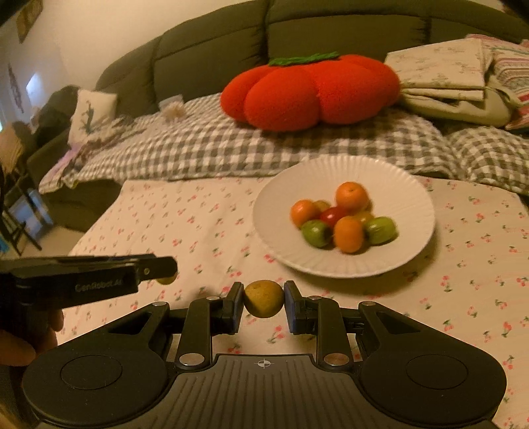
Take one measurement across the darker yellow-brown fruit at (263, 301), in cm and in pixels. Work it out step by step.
Real span ≈ 2.1 cm
Endpoints: (262, 279), (265, 318)
Span in pixels = √((265 − 262)² + (318 − 279)²) = 39 px
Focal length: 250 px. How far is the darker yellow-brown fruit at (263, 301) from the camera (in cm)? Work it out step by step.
Distance from the camera = focal length × real span / span in pixels = 250 × 2.1 / 39 = 13.5 cm
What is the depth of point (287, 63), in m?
0.383
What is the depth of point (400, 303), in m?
0.201
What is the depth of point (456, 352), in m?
0.048
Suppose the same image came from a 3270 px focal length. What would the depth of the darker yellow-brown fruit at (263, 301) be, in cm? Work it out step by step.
Distance from the camera = focal length × real span / span in pixels = 3270 × 2.1 / 39 = 176.1 cm
